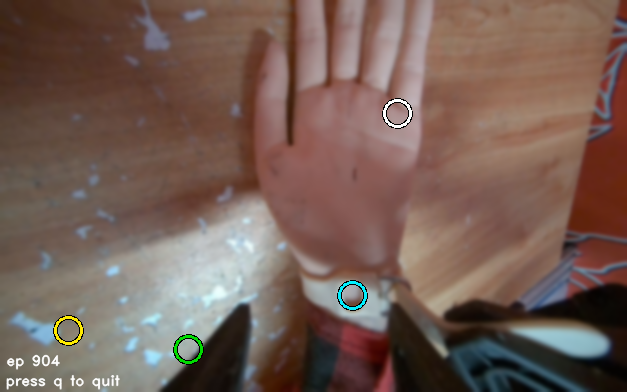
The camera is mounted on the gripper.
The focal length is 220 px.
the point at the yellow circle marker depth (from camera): 4 inches
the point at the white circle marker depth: 5 inches
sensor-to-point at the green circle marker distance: 5 inches
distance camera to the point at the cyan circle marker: 5 inches
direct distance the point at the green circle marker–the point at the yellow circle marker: 2 inches
